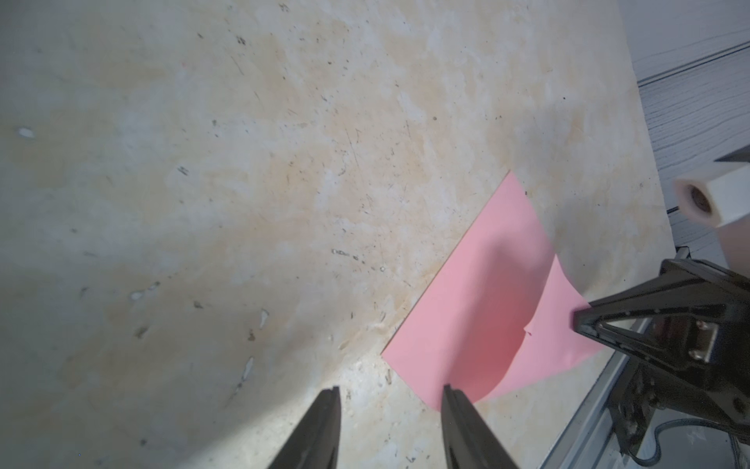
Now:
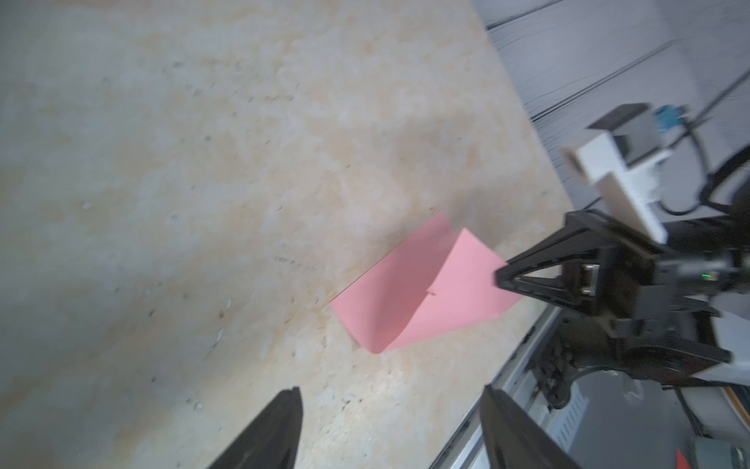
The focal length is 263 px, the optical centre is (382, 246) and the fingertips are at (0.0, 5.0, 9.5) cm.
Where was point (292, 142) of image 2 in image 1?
[365, 69]
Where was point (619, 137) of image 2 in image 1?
out of view
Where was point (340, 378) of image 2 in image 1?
[405, 427]
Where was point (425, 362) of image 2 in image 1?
[502, 401]
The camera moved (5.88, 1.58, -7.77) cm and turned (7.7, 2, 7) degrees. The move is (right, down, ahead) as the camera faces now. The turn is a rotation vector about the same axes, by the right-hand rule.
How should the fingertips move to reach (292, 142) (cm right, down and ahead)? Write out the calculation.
In image 1: (365, 69)
Lens distortion: small
With the camera's turn undone = (365, 69) rotated by (-7.7, -2, -7) degrees = (339, 119)
Shift in x = 339 − 292 = 47 px
Pixels from centre = 339 − 382 = -43 px
Depth = (focal length × move right − pixels from centre × move ahead) ÷ shift = (263 × 5.88 − (-43) × (-7.77)) ÷ 47 = (1546.44 − 334.11) ÷ 47 = 1212.33 ÷ 47 = 25.8 cm
Right of the camera ≈ -8.9 cm
Down from the camera ≈ -9.6 cm
From the fingertips = (right, down, depth) − fingertips = (-8.9, -9.6, 25.8) − (0.0, 5.0, 9.5) = (-8.9, -14.6, 16.3) cm
If I closed now, would that point be between the fingertips? no
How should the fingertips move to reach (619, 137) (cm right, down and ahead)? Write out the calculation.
In image 1: out of view, so can't triangulate
Depth by eye ≈ 16.4 cm
Right of the camera ≈ 14.8 cm
Down from the camera ≈ -6.5 cm
From the fingertips = (right, down, depth) − fingertips = (14.8, -6.5, 16.4) − (0.0, 5.0, 9.5) = (14.8, -11.5, 6.9) cm
If I closed now, would that point be between the fingertips? no
